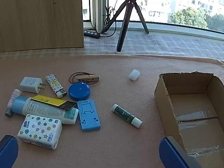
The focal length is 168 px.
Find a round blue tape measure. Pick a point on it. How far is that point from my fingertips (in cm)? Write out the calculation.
Where the fingertips would meet: pixel (89, 134), depth ≈ 12.9 cm
Round blue tape measure: pixel (79, 91), depth ≈ 38.1 cm
Forward = object depth - fingertip depth = 38.1 - 12.9 = 25.2 cm
Right of the fingertips ≈ -2.0 cm
Down from the fingertips ≈ -2.9 cm
Straight-line distance = sqrt(forward^2 + right^2 + down^2) = sqrt(25.2^2 + (-2.0)^2 + (-2.9)^2) = 25.4 cm
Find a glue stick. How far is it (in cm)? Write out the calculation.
Position in the image: (126, 115)
Edge pixels: (112, 106), (141, 125)
Apparent span = sqrt((141 - 112)^2 + (125 - 106)^2) = 35 px
Physical span ≈ 7.1 cm
Distance from the camera = focal length * physical span / apparent span = 168 * 7.1 / 35 = 34.1 cm
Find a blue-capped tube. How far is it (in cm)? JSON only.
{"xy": [46, 110], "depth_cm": 33.0}
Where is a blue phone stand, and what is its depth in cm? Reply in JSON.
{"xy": [88, 115], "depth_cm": 34.3}
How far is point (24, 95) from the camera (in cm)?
39.8
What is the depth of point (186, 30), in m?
0.612
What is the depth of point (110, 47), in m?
0.536
